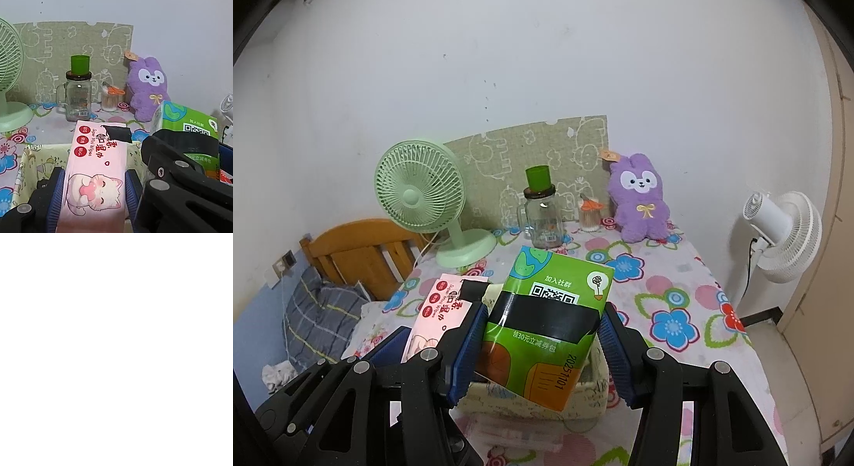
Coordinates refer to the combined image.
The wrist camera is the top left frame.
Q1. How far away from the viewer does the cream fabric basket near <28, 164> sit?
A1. Approximately 26.8 centimeters.

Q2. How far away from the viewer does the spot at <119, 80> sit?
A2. Approximately 68.7 centimeters.

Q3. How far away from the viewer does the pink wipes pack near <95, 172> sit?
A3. Approximately 11.8 centimeters.

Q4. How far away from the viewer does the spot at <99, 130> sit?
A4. Approximately 14.3 centimeters.

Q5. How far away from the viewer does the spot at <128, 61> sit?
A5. Approximately 66.0 centimeters.

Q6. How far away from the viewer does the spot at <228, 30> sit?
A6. Approximately 68.3 centimeters.

